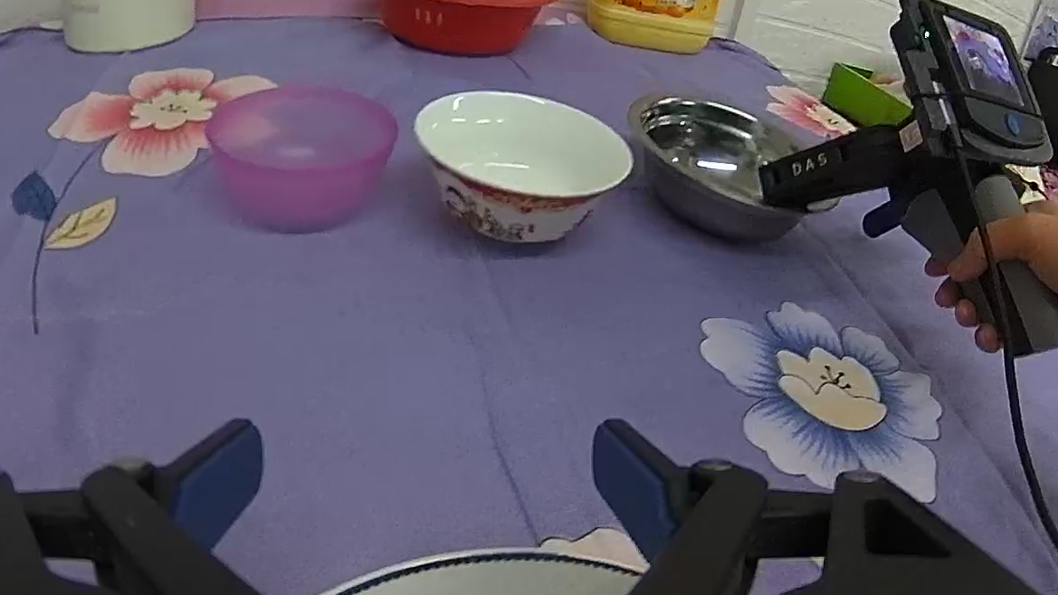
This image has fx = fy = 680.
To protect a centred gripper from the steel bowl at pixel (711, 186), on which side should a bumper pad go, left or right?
right
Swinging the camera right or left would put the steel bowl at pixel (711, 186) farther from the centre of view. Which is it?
left
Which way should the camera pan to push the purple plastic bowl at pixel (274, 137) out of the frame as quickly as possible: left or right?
right
